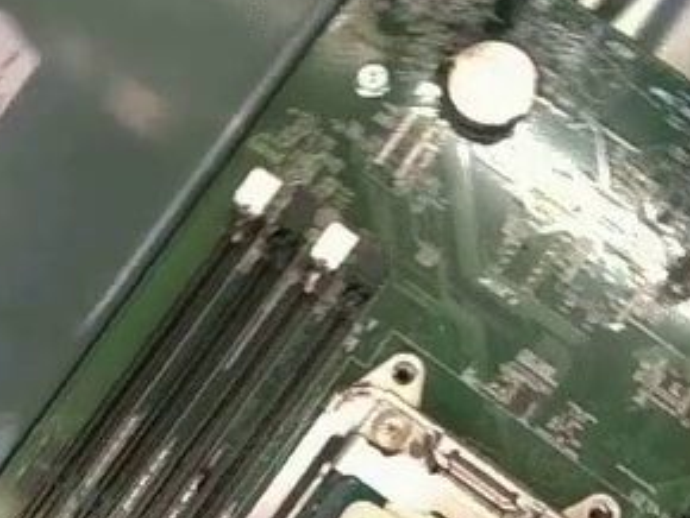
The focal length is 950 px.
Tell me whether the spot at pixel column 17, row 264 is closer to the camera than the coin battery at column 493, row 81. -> Yes.
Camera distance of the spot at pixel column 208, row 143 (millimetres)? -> 215
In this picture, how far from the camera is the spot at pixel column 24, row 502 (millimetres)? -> 210
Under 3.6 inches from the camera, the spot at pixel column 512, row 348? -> No.
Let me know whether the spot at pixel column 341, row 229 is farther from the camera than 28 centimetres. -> No.
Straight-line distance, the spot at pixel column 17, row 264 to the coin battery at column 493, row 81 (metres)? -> 0.119
